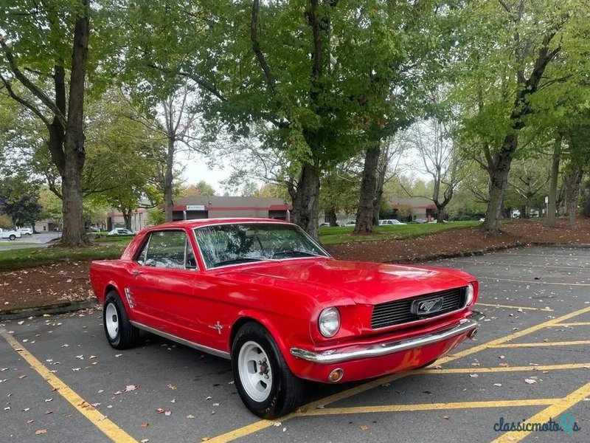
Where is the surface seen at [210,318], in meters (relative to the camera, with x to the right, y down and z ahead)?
(-0.76, 0.87, 3.97)

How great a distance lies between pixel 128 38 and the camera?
13.4 meters

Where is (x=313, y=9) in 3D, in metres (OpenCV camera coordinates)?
(0.41, -4.75, 9.92)

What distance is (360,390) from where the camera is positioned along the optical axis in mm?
4020

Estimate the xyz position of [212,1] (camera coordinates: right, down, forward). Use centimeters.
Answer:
(-202, -542, 1087)

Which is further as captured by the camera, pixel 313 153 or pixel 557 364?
pixel 313 153

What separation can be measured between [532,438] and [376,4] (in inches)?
334

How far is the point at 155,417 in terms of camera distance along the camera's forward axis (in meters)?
3.60

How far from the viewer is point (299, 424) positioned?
3391 millimetres

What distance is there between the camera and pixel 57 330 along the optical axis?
270 inches

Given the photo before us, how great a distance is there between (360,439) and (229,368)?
197 centimetres

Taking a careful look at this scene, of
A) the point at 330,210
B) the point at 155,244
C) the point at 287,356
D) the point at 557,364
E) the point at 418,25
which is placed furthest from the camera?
the point at 330,210

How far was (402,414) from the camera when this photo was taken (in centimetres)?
349

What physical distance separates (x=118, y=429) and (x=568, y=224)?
2594 cm

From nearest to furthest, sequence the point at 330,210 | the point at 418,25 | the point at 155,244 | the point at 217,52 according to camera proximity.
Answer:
the point at 155,244 < the point at 418,25 < the point at 217,52 < the point at 330,210

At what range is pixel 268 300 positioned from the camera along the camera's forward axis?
3365 mm

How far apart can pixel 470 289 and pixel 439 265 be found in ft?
30.2

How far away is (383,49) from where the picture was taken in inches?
361

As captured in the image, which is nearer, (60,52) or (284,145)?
(284,145)

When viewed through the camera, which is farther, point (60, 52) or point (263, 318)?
point (60, 52)

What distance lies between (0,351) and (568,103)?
18.5m

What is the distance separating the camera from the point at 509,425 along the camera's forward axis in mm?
3248

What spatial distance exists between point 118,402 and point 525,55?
60.6 feet
